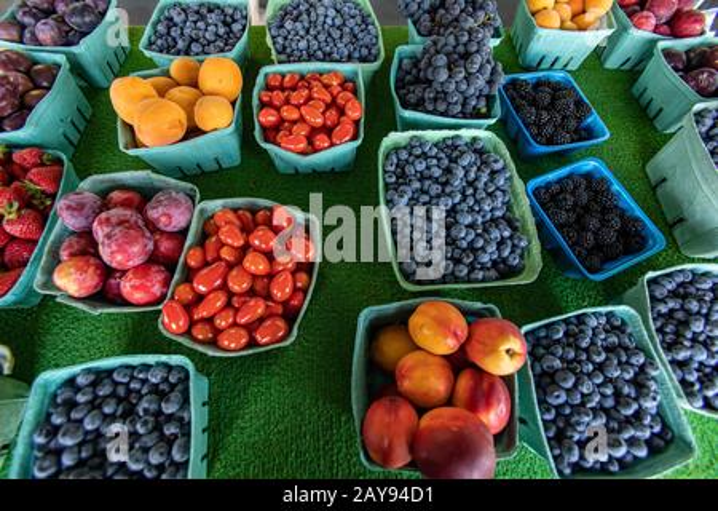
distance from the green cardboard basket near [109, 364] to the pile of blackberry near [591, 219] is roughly 44.4 centimetres
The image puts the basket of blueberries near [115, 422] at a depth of 37.1 centimetres.
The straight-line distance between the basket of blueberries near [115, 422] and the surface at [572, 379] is 34.3 centimetres.
